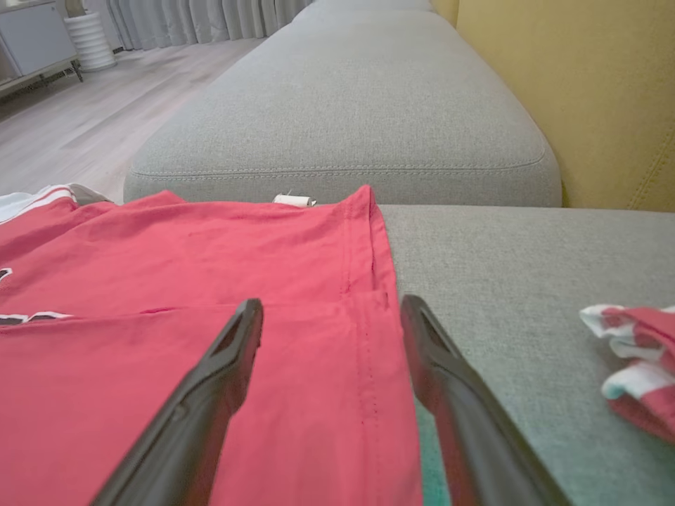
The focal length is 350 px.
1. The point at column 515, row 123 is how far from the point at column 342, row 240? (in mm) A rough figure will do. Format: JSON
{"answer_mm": 335}
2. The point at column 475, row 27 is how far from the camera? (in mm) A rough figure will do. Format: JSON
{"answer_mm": 901}
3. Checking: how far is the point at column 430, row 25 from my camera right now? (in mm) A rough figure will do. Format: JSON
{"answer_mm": 900}
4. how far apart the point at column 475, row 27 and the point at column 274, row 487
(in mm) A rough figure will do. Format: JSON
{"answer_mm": 1080}
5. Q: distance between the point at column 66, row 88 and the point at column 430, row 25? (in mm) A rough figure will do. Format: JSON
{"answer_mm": 2611}
